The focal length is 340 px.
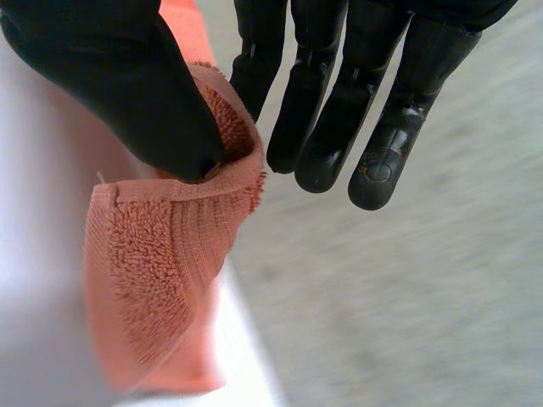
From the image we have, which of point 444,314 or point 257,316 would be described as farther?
point 257,316

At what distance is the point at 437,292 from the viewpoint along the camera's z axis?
1.635 feet

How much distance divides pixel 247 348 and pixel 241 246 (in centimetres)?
17.6

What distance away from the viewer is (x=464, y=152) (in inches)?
20.37

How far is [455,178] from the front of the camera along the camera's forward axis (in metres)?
0.52

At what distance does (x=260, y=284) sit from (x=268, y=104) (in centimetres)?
33.8

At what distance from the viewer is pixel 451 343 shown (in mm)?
481

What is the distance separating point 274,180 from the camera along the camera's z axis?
61.6cm

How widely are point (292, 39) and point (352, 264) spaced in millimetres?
442

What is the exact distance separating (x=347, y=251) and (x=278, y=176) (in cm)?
18.1

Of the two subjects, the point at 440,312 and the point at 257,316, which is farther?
the point at 257,316

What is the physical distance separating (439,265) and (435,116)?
0.24 metres

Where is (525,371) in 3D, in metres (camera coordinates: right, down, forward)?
(0.347, 0.231, 0.448)

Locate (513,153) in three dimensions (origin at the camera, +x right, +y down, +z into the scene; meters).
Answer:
(0.366, -0.071, 0.495)

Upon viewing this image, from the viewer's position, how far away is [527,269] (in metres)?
0.47

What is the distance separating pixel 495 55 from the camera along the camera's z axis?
1.725ft

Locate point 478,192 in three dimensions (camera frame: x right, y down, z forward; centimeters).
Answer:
(31.7, -1.3, 50.2)

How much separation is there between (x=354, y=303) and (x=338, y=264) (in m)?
0.06

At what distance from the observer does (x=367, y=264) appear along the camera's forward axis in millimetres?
537

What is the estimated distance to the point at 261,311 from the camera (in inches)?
22.92
